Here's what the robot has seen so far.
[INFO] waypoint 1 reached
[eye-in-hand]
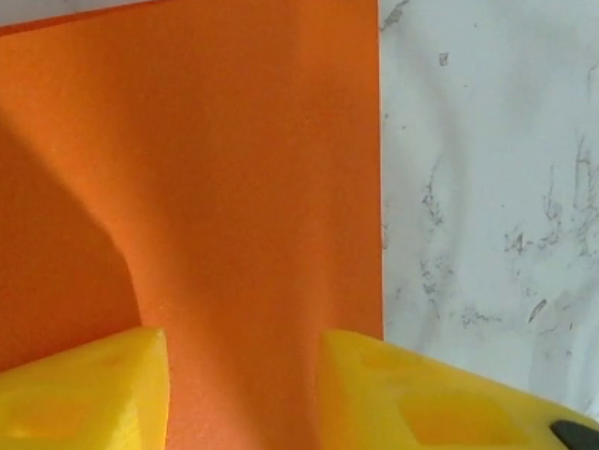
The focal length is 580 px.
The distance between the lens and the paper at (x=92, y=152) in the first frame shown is 0.073 m.
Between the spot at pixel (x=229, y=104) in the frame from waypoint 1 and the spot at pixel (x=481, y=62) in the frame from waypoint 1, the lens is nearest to the spot at pixel (x=229, y=104) in the frame from waypoint 1.
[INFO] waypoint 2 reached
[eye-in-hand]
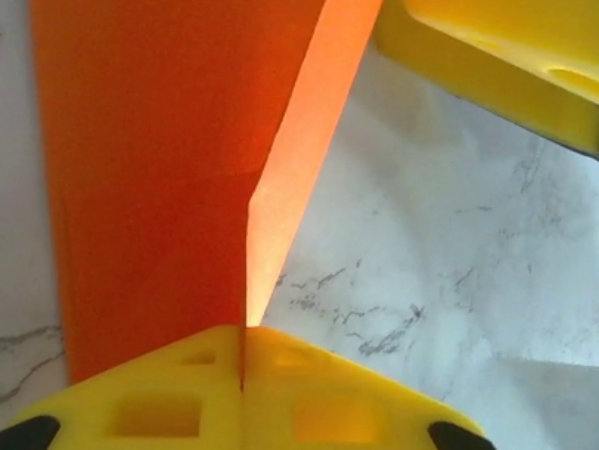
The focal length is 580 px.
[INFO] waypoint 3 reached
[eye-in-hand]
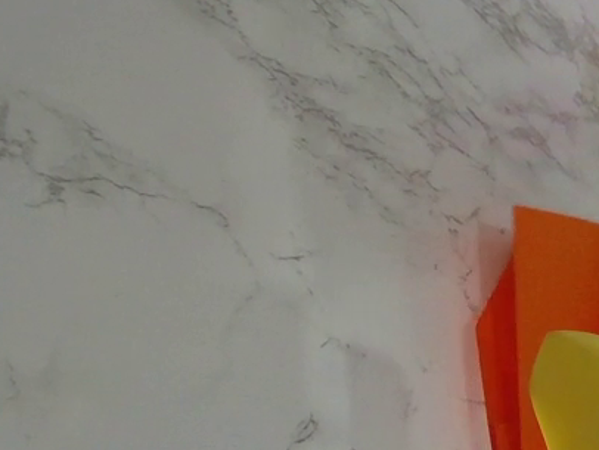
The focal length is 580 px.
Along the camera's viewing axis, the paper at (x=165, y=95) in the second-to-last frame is 0.094 m out.
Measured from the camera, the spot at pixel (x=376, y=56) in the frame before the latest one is 0.146 m away.
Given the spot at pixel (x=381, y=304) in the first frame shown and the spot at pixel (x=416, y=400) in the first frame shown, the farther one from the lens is the spot at pixel (x=381, y=304) in the first frame shown.
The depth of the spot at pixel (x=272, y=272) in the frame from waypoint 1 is 0.107 m.
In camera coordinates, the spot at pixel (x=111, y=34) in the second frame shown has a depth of 0.087 m.
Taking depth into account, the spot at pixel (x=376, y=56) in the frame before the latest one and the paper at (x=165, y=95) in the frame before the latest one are 0.070 m apart.
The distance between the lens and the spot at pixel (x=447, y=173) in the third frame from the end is 0.150 m.
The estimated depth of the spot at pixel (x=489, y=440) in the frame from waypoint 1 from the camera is 0.071 m.
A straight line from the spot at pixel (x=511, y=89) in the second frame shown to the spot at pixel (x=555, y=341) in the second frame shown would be 0.124 m long.
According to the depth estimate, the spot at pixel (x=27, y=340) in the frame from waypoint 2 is 0.076 m from the camera.
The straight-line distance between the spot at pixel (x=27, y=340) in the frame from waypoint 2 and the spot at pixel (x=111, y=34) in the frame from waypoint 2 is 0.047 m.
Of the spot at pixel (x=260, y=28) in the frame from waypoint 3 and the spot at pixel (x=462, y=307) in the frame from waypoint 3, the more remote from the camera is the spot at pixel (x=462, y=307) in the frame from waypoint 3.
